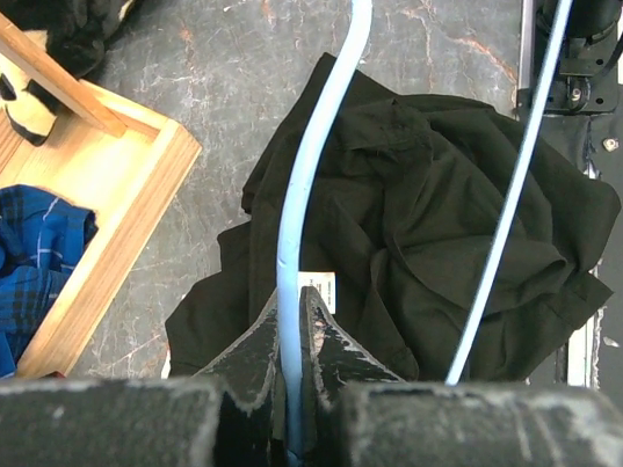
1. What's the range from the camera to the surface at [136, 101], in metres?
0.523 metres.
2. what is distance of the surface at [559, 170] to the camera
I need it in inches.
13.8 inches.
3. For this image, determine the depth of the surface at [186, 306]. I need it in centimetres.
37.2 centimetres.
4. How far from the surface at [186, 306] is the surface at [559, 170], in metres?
0.315 metres.
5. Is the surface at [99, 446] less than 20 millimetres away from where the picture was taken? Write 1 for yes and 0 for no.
0
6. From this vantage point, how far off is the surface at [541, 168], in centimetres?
35.4 centimetres.
